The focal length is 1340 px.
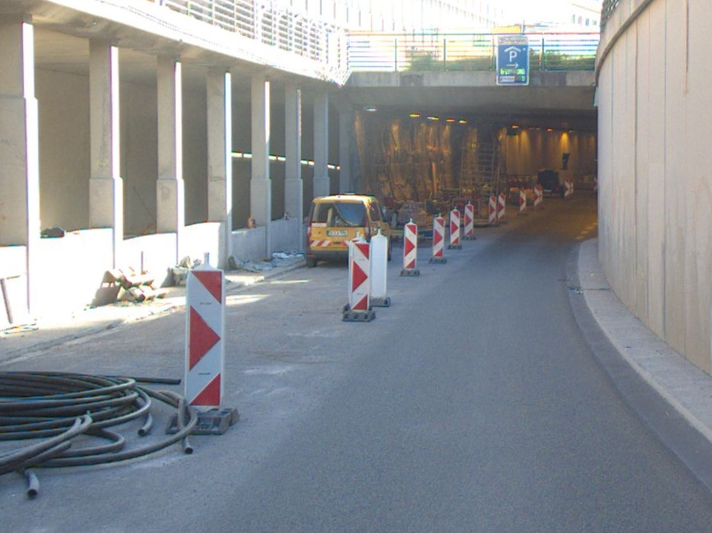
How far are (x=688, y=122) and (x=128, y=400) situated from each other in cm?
756

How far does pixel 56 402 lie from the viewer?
1021 centimetres

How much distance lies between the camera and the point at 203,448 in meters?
9.48

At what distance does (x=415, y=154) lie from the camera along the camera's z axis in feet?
200

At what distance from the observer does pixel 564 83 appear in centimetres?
4440

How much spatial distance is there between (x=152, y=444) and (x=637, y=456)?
342cm

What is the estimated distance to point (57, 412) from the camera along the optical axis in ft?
33.2

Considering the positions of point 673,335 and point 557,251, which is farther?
point 557,251

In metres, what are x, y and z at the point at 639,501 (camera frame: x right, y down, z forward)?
(1.65, 1.31, 7.69)

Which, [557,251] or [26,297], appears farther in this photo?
[557,251]

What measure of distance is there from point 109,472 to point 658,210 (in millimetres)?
11385

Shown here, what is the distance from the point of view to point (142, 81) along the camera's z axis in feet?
133

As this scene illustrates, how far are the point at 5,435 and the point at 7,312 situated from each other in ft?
30.1

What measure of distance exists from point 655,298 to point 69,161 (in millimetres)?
20158

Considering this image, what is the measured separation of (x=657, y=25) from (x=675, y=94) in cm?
224

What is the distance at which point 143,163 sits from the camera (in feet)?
134

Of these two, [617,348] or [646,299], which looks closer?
[617,348]

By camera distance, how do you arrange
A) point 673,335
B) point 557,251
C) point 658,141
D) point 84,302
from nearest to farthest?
point 673,335, point 658,141, point 84,302, point 557,251

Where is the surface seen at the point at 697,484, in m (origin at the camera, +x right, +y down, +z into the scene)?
(2.14, 1.31, 8.27)

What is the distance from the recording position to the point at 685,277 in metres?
15.5

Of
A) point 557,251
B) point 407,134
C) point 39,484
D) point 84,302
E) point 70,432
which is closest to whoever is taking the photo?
point 39,484

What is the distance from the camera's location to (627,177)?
2307 cm

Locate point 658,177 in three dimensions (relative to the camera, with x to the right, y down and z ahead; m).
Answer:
(4.14, -1.16, 18.07)
